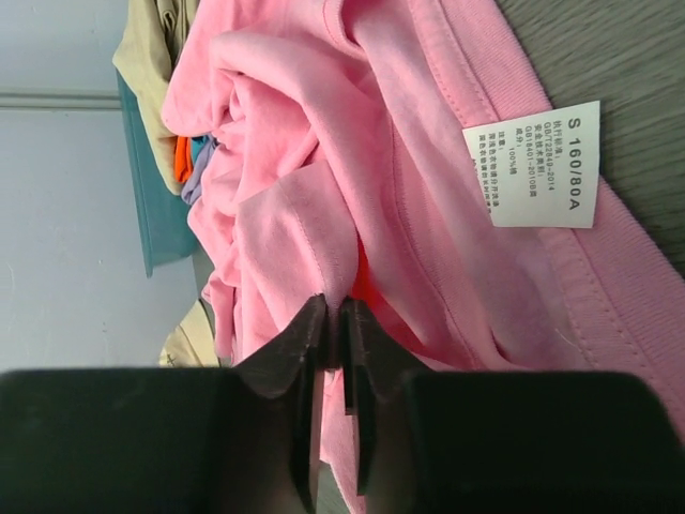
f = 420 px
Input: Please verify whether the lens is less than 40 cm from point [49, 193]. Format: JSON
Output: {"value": false}
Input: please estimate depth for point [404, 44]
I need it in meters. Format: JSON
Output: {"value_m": 0.14}
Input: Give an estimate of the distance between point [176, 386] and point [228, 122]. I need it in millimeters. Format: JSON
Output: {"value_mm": 318}
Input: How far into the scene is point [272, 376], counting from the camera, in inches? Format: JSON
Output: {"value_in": 3}
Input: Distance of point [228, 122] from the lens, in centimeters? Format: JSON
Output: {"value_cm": 32}
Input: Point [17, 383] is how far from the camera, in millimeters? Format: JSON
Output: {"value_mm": 34}
